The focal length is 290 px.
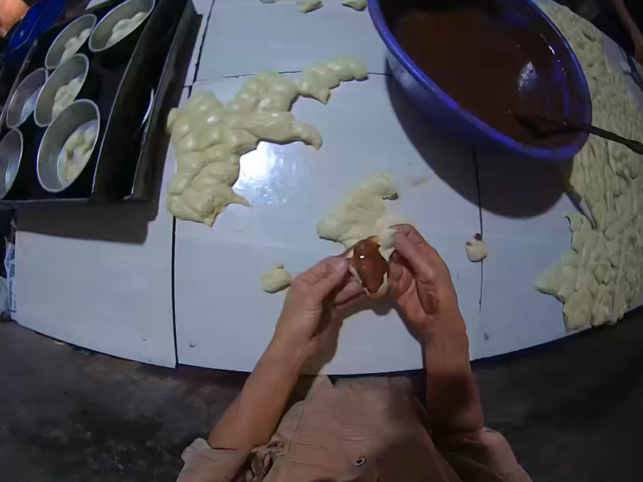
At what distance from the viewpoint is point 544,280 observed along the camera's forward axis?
0.422 metres

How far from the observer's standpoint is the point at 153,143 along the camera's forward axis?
1.298 ft

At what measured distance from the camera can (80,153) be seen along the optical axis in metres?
0.327

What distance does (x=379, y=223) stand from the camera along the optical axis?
420mm

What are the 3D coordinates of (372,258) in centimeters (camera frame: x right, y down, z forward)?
(5.6, 2.0, 31.7)

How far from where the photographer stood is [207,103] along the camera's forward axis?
42.4 centimetres

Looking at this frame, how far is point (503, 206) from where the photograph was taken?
0.425 meters

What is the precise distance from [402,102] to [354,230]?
228mm

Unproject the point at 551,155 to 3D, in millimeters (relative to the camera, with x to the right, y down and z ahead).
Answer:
(315, -110, 289)

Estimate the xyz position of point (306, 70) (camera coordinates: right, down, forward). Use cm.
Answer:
(-2.0, -28.8, 43.1)

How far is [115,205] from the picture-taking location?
1.194ft

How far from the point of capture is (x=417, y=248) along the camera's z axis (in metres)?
0.314

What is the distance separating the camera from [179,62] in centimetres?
41.2

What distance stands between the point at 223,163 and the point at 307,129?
0.451 feet
